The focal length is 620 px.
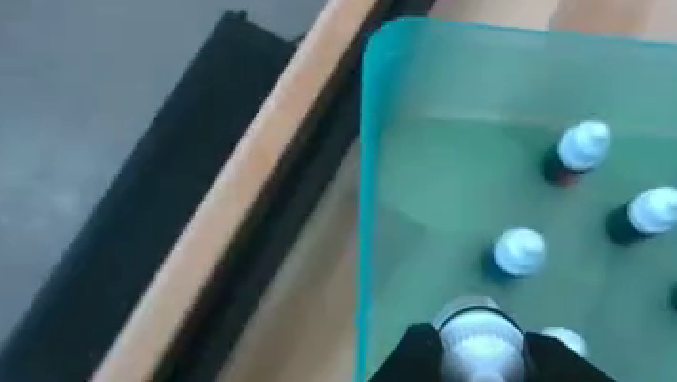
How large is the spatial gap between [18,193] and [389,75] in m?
1.07

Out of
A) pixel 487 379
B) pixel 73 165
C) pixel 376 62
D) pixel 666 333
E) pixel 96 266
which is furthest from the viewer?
pixel 73 165

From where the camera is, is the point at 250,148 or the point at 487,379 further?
the point at 250,148

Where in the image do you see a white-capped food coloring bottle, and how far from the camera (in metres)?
(481, 363), 0.091 metres

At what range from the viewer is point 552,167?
0.27 m

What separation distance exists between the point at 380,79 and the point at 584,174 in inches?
4.35

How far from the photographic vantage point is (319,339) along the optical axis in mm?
261

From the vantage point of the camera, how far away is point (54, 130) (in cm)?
118.8

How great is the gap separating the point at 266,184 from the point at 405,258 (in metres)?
0.07

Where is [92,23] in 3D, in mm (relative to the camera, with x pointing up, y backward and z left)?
(303, -1248, 445)

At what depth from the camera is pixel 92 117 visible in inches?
46.97

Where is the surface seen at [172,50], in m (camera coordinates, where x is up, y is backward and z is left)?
(0.255, -1.227, 0.299)

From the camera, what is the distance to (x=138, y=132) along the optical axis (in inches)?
46.52

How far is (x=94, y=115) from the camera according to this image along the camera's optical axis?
1.19 metres

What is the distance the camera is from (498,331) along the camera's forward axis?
3.78 inches

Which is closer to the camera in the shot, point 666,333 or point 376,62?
point 376,62

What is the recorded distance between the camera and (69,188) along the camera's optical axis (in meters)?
1.16

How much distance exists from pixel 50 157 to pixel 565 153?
1.10 meters
